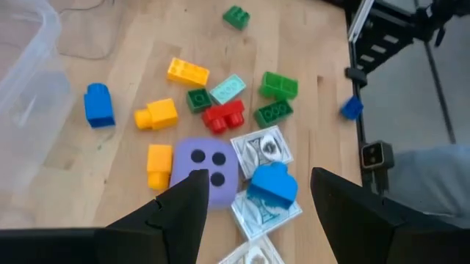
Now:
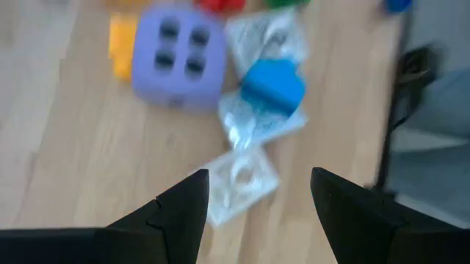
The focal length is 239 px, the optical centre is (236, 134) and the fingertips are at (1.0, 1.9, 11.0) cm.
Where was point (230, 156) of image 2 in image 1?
[244, 247]
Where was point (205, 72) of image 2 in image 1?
[225, 184]
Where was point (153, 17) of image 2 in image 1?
[186, 148]
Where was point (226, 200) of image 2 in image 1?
out of view
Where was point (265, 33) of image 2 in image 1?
[259, 146]
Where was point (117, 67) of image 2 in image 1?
[151, 183]
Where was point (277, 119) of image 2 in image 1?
[278, 212]
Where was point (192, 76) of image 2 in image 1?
[216, 188]
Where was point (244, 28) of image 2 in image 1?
[243, 144]
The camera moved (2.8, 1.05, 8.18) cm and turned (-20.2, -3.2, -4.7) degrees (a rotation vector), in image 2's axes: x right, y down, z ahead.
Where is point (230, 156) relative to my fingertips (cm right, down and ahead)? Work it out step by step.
Match in image 1: (244, 247)
Lens distortion: small
With the camera's turn undone = (244, 247) rotated by (20.2, 3.2, 4.7) degrees = (251, 156)
Disparity in x = 251 - 230 = 21 px
Pixels from centre = 251 - 236 = 15 px
Depth = (focal length × move right - pixels from centre × move ahead) / disparity = (239 × 2.8 - 15 × 8.18) / 21 = (669.2 - 122.7) / 21 = 546.5 / 21 = 26.0 cm
Right of the camera = (x - centre x) × depth / focal length = (230 - 236) × 26.0 / 239 = -0.7 cm
Down from the camera = (y - centre y) × depth / focal length = (156 - 134) × 26.0 / 239 = 2.4 cm
Offset = (right, down, depth) - fingertips = (-0.7, 2.4, 26.0) - (1.0, 1.9, 11.0) = (-1.7, 0.5, 15.0) cm
Between the fingers? no
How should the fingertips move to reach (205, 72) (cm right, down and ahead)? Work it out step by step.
Match in image 1: (225, 184)
Lens distortion: small
With the camera's turn undone = (225, 184) rotated by (20.2, 3.2, 4.7) degrees = (238, 98)
Disparity in x = 238 - 205 = 33 px
Pixels from centre = 238 - 236 = 2 px
Depth = (focal length × move right - pixels from centre × move ahead) / disparity = (239 × 2.8 - 2 × 8.18) / 33 = (669.2 - 16.36) / 33 = 652.84 / 33 = 19.8 cm
Right of the camera = (x - centre x) × depth / focal length = (205 - 236) × 19.8 / 239 = -2.6 cm
Down from the camera = (y - centre y) × depth / focal length = (72 - 134) × 19.8 / 239 = -5.1 cm
Offset = (right, down, depth) - fingertips = (-2.6, -5.1, 19.8) - (1.0, 1.9, 11.0) = (-3.6, -7.0, 8.8) cm
Between the fingers? no
